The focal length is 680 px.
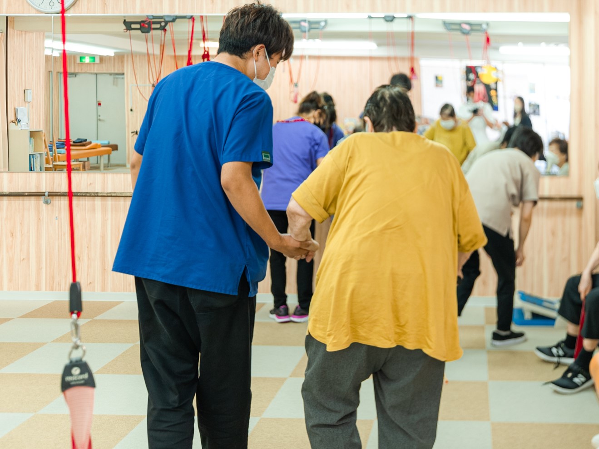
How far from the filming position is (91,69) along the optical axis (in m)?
5.20

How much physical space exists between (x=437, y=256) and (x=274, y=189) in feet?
9.31

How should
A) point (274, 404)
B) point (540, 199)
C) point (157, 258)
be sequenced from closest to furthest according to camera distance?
point (157, 258) < point (274, 404) < point (540, 199)

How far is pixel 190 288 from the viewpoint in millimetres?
1749

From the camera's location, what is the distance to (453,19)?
16.7ft

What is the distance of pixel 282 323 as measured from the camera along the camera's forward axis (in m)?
4.71

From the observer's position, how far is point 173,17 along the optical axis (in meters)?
5.18

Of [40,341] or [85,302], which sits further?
[85,302]

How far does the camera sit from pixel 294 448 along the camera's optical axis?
8.55 feet

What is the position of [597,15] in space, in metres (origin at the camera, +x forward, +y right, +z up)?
(4.58, 2.02, 1.42)

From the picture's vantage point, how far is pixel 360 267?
180cm

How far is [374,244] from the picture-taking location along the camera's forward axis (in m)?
1.79

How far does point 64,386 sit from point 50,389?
7.51 feet

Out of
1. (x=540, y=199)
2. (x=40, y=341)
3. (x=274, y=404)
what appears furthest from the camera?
(x=540, y=199)

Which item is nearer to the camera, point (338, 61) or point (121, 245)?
point (121, 245)

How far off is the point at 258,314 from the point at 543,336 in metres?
1.97

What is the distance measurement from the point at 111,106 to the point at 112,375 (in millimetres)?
2450

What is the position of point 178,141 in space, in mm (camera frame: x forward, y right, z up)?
(1747, -312, 214)

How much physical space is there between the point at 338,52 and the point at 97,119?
1932 mm

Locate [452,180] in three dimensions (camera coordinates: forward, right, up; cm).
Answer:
(187, 43, 12)

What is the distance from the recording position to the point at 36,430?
2.76 m

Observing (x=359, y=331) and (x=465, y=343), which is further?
(x=465, y=343)

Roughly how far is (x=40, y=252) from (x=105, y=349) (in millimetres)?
1733
